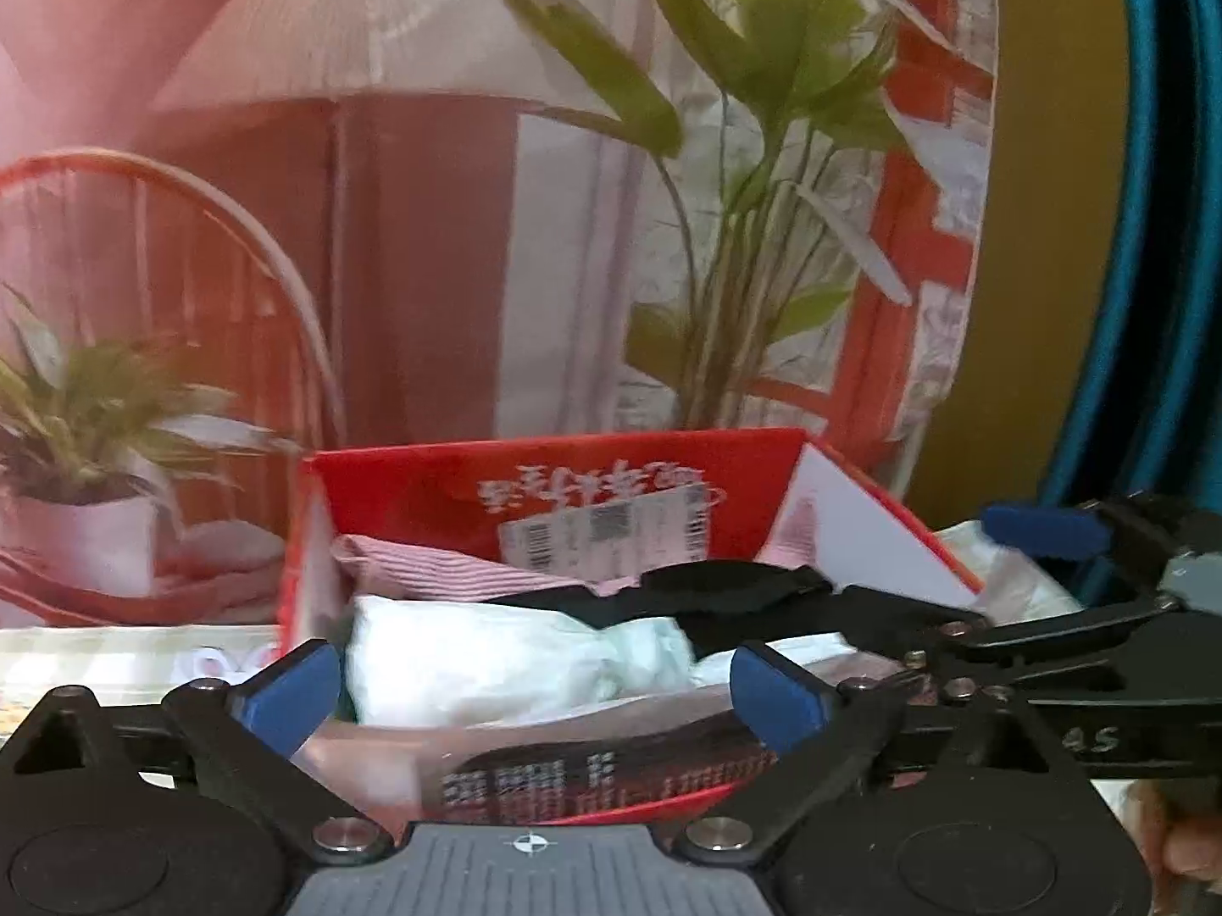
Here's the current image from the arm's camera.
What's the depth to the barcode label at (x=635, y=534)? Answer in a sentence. It's about 37.2cm away.
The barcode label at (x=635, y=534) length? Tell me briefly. Around 12.9cm, longest side.
